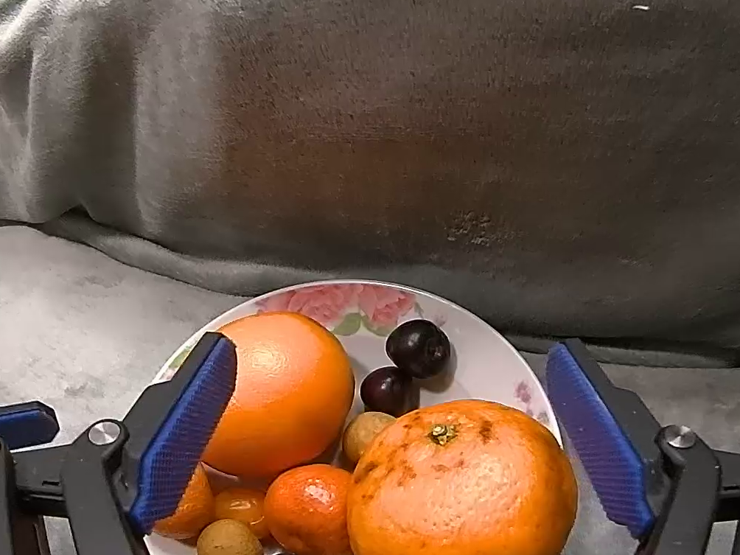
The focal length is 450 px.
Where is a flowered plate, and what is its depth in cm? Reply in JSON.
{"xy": [362, 315], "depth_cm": 21.3}
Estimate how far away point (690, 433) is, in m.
0.068
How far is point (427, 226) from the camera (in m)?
0.201
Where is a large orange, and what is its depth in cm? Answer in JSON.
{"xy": [464, 491], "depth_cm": 10.1}
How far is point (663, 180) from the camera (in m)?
0.145
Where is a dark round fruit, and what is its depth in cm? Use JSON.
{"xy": [419, 348], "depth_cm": 18.0}
